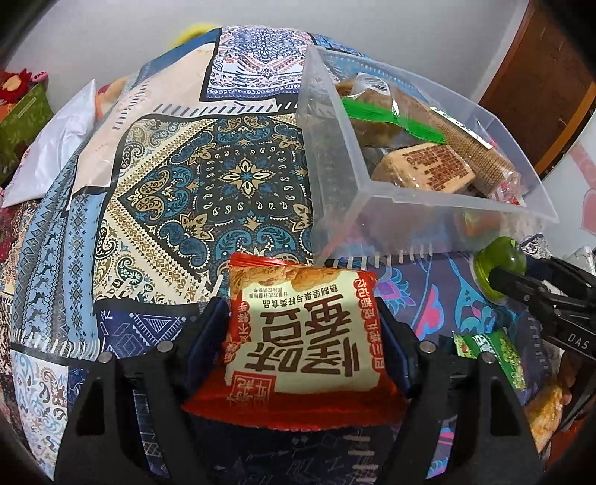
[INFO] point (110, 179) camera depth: 14 cm.
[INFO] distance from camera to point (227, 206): 15 cm.
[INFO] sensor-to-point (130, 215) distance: 13 cm.
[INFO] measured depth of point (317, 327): 9 cm.
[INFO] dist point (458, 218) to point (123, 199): 22 cm.
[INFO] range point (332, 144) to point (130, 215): 14 cm.
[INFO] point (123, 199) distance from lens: 14 cm.
